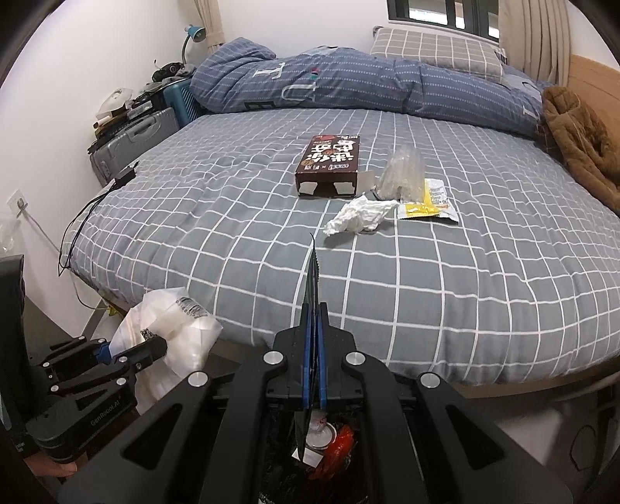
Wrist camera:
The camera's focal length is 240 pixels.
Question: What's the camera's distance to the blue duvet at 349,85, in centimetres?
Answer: I'd say 70.6 cm.

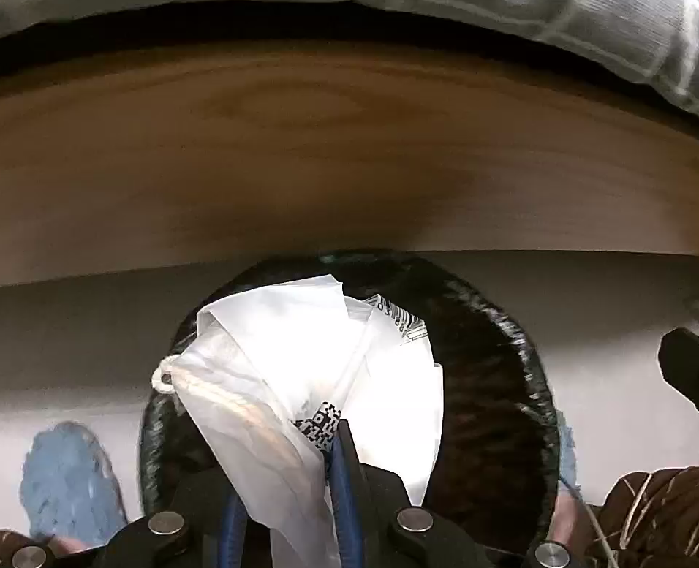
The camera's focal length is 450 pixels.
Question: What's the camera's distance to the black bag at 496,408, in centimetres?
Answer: I'd say 32.3 cm.

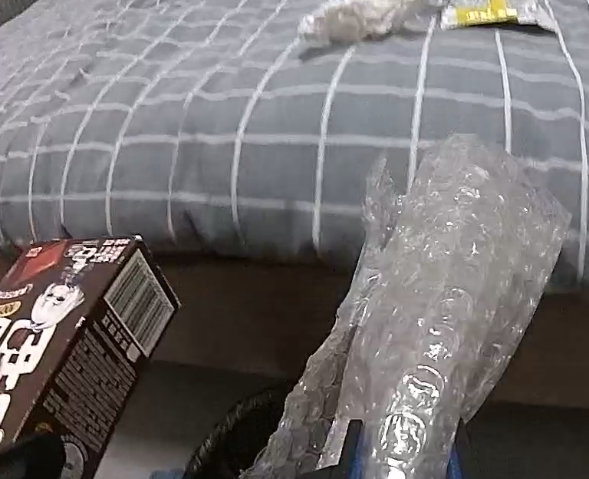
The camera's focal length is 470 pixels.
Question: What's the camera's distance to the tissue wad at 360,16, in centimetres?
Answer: I'd say 29.7 cm.

